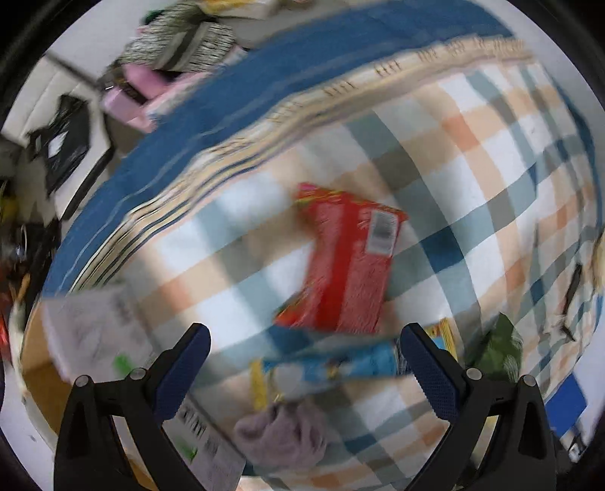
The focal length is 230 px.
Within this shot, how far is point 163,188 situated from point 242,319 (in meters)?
0.132

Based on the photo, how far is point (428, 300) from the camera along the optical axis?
0.161 meters

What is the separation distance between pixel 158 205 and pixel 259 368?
164 mm

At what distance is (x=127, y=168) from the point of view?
176 millimetres

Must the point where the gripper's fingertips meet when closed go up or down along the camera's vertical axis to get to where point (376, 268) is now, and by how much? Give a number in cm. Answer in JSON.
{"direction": "up", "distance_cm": 2.7}

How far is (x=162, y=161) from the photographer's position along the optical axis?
16.9 centimetres

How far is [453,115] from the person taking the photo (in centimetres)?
13.6

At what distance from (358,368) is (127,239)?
0.232 m

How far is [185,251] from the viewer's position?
0.169 metres

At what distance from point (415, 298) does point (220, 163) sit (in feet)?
0.602

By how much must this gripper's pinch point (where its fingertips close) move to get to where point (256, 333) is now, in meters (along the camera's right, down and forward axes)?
(-0.037, 0.025, 0.041)

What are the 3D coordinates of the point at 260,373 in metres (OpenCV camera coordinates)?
(-0.037, 0.097, 0.173)

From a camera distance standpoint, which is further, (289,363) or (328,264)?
(289,363)

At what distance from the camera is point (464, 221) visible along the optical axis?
0.487 feet

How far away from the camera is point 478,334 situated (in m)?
0.159

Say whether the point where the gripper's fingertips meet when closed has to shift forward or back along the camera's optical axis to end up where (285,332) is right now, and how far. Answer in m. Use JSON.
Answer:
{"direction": "forward", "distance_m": 0.040}

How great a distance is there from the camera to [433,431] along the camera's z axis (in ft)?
0.560

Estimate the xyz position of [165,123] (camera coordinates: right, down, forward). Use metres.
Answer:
(-0.139, -0.133, 0.172)

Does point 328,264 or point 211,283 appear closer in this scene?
point 328,264

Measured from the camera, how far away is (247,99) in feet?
0.521

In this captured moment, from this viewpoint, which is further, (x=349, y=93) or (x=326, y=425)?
(x=326, y=425)

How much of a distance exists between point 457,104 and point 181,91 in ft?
2.602

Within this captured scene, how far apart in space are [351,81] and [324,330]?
0.647ft

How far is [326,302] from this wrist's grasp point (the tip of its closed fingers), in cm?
2.6

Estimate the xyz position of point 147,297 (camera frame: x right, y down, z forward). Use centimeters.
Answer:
(-14.4, 3.7, 17.5)
